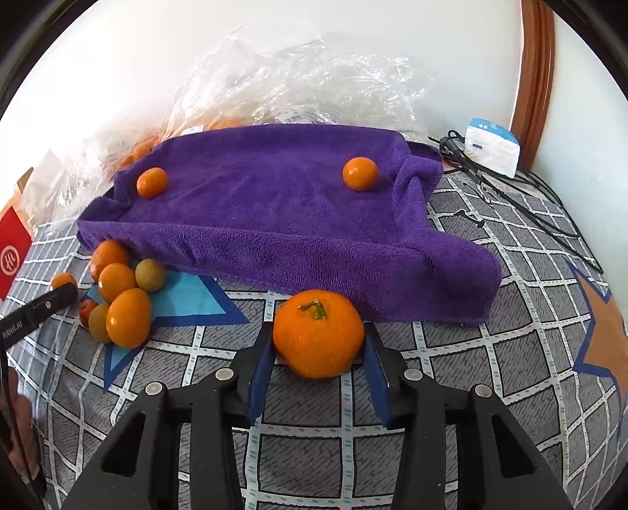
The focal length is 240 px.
The distance from the camera to the purple towel seen at (274, 204) exceeds that to the stemmed orange seen at (318, 334) by 10 cm.
Looking at point (400, 321) and point (314, 346), the camera sits closer to point (314, 346).
Looking at point (467, 101) and point (220, 167), what sits nearer the lens is point (220, 167).
